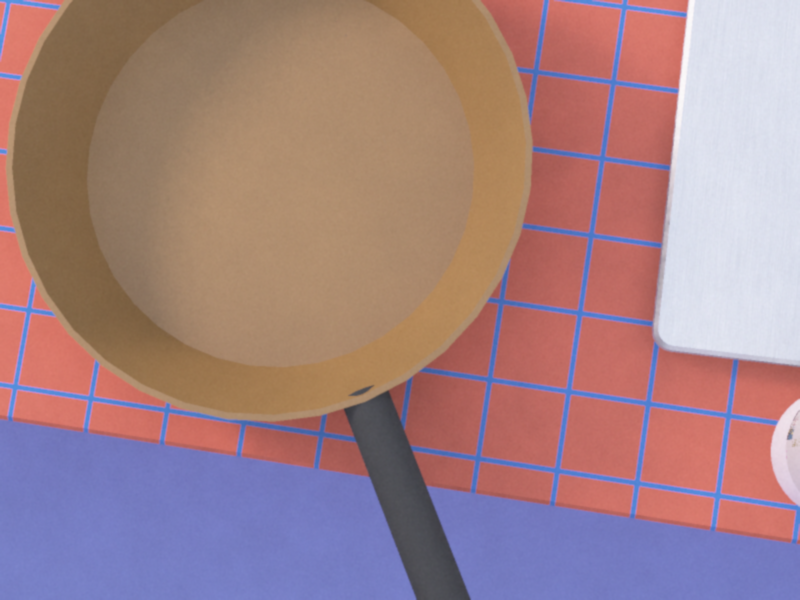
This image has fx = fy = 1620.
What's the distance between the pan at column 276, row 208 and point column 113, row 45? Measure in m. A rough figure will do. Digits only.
0.11
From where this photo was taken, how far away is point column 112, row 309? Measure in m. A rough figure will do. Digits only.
0.76
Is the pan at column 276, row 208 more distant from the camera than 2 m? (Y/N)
N
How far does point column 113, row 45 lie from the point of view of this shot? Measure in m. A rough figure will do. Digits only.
0.77
